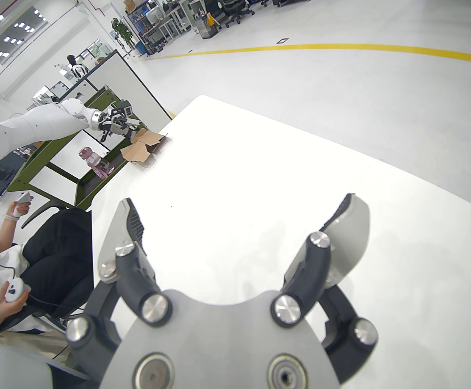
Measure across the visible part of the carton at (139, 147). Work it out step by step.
Real size ≈ 13.4 cm
Endpoints: (128, 160), (154, 132)
Size in the image = √((154 − 128)² + (160 − 132)²) = 38 px
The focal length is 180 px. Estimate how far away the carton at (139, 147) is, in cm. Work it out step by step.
Depth = focal length × real size ÷ size in the image = 180 × 13.4 ÷ 38 = 63.5 cm
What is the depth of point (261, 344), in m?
0.051
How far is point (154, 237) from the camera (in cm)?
39.5
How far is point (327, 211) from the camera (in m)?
0.264
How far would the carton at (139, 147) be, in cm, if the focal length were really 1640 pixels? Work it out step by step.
Depth = focal length × real size ÷ size in the image = 1640 × 13.4 ÷ 38 = 578.3 cm
